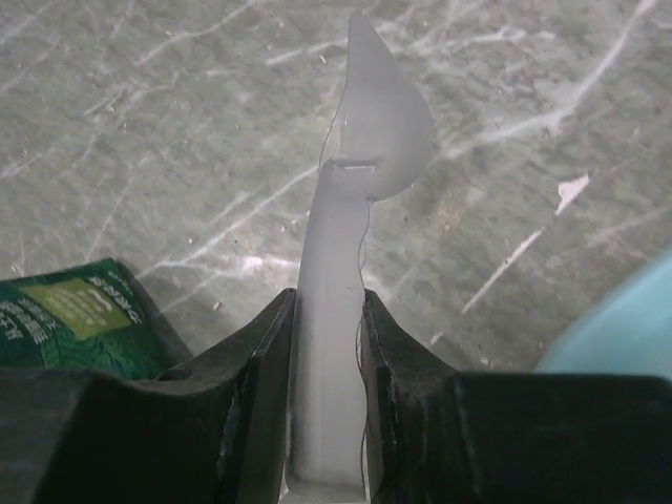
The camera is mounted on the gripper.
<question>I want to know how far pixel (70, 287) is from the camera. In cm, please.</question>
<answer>Estimated at 23.4 cm.</answer>
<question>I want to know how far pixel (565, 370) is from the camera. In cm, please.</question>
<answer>Estimated at 12.7 cm.</answer>
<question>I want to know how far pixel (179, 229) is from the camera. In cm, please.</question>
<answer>Estimated at 27.9 cm.</answer>
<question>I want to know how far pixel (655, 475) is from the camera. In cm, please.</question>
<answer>Estimated at 2.9 cm.</answer>
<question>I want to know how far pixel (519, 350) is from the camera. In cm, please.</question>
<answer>Estimated at 21.8 cm.</answer>
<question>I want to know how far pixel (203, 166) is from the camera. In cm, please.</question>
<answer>Estimated at 27.6 cm.</answer>
